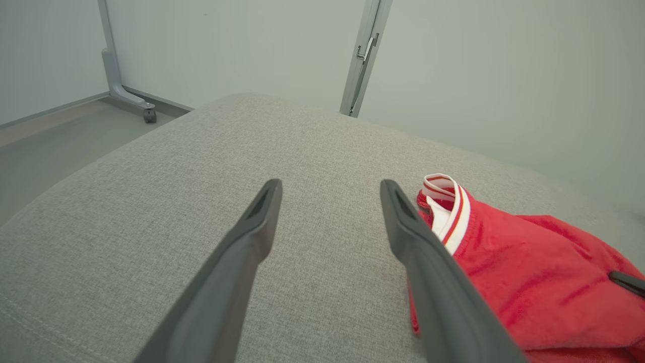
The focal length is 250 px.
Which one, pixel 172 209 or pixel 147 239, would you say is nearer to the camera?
pixel 147 239

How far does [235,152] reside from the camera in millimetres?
310

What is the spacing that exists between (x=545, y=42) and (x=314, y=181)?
0.693m

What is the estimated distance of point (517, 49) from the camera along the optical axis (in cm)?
58.5

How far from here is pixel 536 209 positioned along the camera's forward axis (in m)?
0.314

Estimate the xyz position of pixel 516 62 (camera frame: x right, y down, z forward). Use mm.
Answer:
(494, -279, 598)

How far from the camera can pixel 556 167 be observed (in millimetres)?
684

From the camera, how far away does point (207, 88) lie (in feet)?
2.805

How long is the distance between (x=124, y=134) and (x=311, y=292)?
98.4cm

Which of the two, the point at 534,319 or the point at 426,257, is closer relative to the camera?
the point at 426,257

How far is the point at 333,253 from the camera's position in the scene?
0.712 ft

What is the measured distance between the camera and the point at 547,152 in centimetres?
67.3

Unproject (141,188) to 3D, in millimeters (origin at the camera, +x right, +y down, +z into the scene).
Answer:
(-183, 16, 246)

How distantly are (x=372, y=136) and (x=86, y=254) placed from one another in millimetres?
376

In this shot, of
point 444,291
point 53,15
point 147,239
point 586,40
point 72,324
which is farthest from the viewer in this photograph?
point 53,15

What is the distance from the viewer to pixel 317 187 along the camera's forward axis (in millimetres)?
276

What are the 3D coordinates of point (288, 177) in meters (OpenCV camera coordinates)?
(-0.037, 0.005, 0.282)

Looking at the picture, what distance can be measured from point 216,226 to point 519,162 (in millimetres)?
842

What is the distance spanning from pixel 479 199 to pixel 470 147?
1.654 feet

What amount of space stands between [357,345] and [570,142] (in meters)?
0.839

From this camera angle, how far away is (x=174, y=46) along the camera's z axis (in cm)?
80.2

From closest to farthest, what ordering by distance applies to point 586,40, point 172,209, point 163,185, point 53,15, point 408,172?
point 172,209, point 163,185, point 408,172, point 586,40, point 53,15

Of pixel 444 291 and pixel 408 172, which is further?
pixel 408 172
